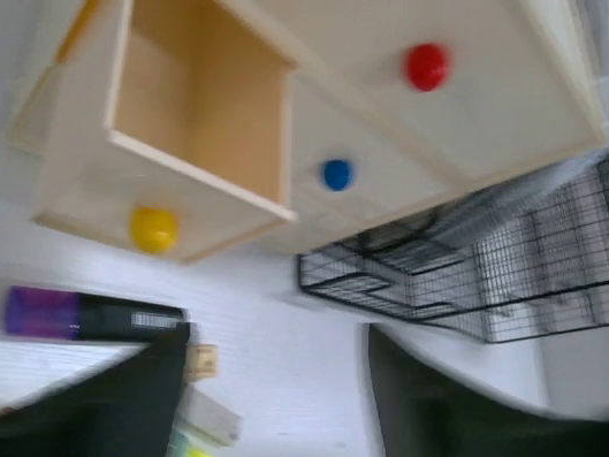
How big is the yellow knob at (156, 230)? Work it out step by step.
Physical size ~ 1.8 cm
Edge pixels: (130, 230), (179, 230)
Size in pixels = 179 - 130 = 49 px
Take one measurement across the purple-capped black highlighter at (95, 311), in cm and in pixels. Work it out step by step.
Physical size ~ 2.5 cm
Edge pixels: (92, 339), (97, 295)
Size in pixels = sqrt((97 - 92)**2 + (339 - 295)**2) = 44 px
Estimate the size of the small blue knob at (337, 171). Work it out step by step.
Physical size ~ 1.9 cm
Edge pixels: (337, 159), (337, 191)
Size in pixels = 191 - 159 = 32 px
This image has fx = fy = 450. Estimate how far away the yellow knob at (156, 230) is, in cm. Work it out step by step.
Depth = focal length * physical size / size in pixels = 450 * 1.8 / 49 = 16.5 cm
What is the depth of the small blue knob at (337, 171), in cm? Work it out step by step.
Depth = focal length * physical size / size in pixels = 450 * 1.9 / 32 = 26.7 cm
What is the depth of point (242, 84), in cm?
21.4
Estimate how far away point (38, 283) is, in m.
0.25
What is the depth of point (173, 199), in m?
0.16
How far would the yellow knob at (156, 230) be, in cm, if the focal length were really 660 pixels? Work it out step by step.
Depth = focal length * physical size / size in pixels = 660 * 1.8 / 49 = 24.2 cm
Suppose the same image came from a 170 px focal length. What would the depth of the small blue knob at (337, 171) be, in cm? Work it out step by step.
Depth = focal length * physical size / size in pixels = 170 * 1.9 / 32 = 10.1 cm
